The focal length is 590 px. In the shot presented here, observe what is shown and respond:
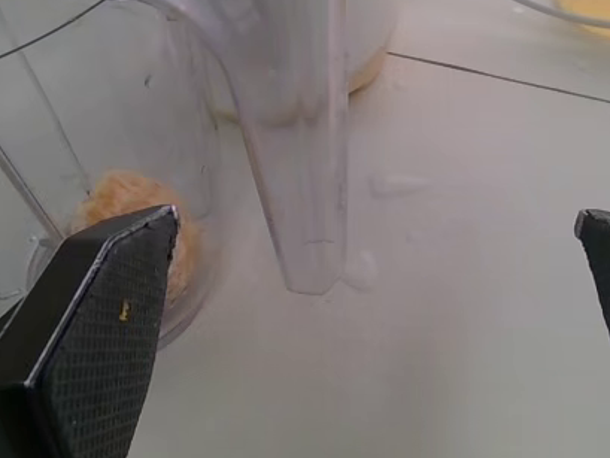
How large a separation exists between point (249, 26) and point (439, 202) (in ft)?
0.583

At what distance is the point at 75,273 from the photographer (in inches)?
2.78

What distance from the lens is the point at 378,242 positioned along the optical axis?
0.266 metres

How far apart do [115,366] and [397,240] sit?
0.202 metres

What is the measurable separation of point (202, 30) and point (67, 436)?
0.288ft

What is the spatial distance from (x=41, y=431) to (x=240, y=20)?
87mm

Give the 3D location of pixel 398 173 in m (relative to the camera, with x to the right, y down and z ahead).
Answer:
(0.047, -0.028, 0.291)

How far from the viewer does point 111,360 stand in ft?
0.240

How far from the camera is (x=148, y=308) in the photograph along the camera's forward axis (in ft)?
0.287

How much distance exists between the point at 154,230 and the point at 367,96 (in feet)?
0.841

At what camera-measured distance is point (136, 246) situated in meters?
0.082

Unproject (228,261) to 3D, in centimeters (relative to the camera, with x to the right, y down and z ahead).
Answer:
(-3.4, 1.5, 26.8)

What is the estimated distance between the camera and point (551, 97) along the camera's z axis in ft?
1.031

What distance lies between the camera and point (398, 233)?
268mm

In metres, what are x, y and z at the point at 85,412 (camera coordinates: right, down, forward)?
(-0.024, 0.020, 0.066)

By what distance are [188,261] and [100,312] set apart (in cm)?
19.3

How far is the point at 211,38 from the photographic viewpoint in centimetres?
12.3

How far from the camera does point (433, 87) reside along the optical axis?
328 millimetres
